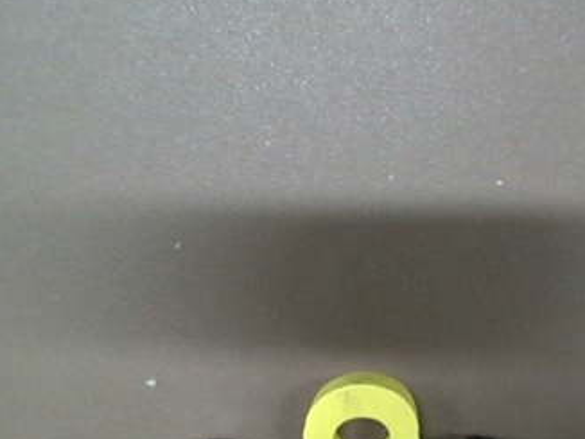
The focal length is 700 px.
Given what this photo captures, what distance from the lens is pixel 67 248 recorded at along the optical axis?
0.510 feet

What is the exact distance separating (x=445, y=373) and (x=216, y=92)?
3.05 inches

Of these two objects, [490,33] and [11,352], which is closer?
[490,33]

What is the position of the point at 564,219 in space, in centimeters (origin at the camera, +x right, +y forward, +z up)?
(5.8, 14.2, 0.0)

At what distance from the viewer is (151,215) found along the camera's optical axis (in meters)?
0.152

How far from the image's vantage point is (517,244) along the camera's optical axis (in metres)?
0.144

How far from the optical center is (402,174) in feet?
0.475

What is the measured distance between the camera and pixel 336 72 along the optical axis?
144 millimetres

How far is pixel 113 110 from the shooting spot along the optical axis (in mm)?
150

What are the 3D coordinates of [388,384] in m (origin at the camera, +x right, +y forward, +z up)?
(0.021, 0.147, -0.035)

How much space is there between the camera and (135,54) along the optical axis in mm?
148

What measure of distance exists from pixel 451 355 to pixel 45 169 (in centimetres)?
9.5

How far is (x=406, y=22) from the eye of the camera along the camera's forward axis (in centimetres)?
14.1

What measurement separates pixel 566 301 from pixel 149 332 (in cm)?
9.0

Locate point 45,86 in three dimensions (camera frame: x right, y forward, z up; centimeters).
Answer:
(-5.0, 15.2, 2.8)

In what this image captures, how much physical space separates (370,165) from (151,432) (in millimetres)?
76

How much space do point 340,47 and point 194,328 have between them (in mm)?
67

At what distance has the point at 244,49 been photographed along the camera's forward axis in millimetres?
146
